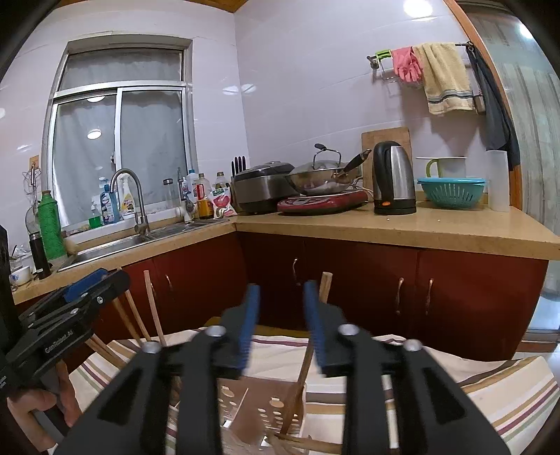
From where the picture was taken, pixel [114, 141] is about 97.9 cm away.
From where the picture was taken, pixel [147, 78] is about 108.0 cm away.
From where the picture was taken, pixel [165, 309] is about 69.0 cm away.
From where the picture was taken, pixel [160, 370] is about 5.7 cm away.
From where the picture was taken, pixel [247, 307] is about 9.7 cm away.
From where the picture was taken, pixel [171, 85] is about 116.3 cm away.
